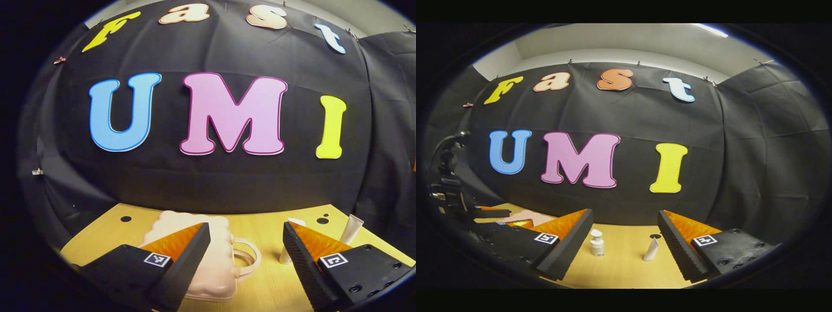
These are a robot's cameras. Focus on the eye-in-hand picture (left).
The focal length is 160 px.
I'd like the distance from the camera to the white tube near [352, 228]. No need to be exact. From the viewpoint of this photo, the white tube near [352, 228] is 23 centimetres away.
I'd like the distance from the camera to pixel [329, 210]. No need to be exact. From the viewpoint of this photo, pixel [329, 210] is 52 centimetres away.
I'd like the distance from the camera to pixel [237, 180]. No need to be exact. From the viewpoint of this photo, pixel [237, 180] is 56 centimetres away.
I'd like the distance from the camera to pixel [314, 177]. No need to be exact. From the viewpoint of this photo, pixel [314, 177] is 53 centimetres away.
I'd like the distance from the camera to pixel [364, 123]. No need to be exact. From the viewpoint of this photo, pixel [364, 123] is 45 centimetres away.
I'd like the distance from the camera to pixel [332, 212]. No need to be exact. From the viewpoint of this photo, pixel [332, 212] is 50 centimetres away.
